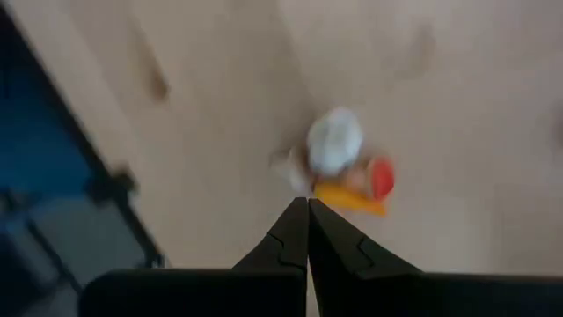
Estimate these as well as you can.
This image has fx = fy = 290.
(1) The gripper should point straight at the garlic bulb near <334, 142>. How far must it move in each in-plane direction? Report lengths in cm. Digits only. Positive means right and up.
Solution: (1.9, 0.8)
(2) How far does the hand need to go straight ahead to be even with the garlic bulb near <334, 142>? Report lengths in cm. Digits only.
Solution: 6.1
